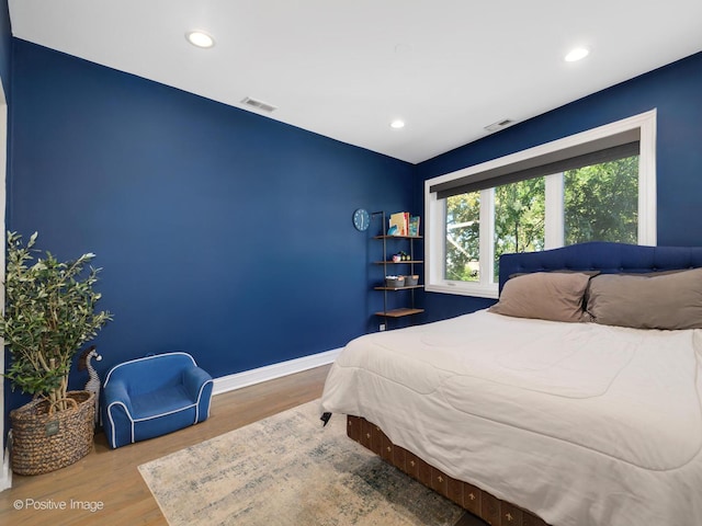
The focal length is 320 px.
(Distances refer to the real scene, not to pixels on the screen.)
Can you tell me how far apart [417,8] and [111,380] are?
3088mm

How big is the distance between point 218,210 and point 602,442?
9.59 ft

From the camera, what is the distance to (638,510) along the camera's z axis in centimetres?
82

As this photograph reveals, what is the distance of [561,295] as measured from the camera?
7.93ft

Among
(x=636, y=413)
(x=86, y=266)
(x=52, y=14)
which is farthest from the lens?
(x=86, y=266)

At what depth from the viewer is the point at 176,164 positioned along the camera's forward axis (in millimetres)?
2664

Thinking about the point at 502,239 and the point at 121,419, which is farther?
the point at 502,239

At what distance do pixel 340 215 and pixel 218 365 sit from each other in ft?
6.73

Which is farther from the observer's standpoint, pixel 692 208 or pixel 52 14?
pixel 692 208

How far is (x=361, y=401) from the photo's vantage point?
1669 millimetres

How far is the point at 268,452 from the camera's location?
196 centimetres

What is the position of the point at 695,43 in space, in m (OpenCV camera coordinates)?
(2.34, -1.49, 2.17)

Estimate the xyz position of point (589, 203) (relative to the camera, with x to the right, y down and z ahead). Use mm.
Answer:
(2235, -560, 3000)

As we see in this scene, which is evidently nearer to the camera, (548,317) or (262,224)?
(548,317)

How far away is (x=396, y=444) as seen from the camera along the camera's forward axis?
1491 mm

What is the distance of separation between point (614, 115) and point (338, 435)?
334 centimetres

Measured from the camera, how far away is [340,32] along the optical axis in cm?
203

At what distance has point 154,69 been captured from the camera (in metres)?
2.40

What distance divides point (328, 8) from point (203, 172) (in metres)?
1.65

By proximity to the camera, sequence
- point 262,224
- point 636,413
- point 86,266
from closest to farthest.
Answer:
point 636,413 → point 86,266 → point 262,224

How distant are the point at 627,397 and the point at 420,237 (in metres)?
3.42

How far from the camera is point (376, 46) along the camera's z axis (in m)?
2.16

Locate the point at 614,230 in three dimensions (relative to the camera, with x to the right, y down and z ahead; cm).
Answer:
(232, -28, 282)
